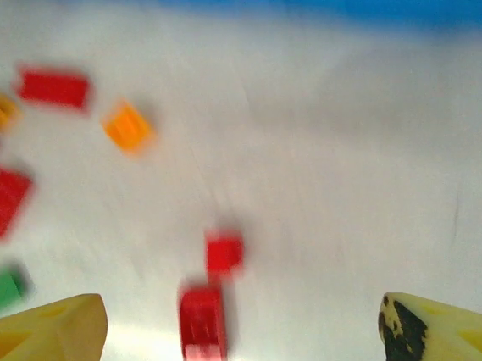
Operator: From the camera's view, would pushing the red lego @ (x=203, y=339) on its right side make it slide toward the yellow lego @ (x=128, y=130)?
Robot: Yes
Operator: If a box is put right beside the red lego @ (x=203, y=339) on its left-hand side in the picture, is it horizontally closer to the yellow lego @ (x=128, y=130) than the red lego @ (x=203, y=339) is?
Robot: Yes
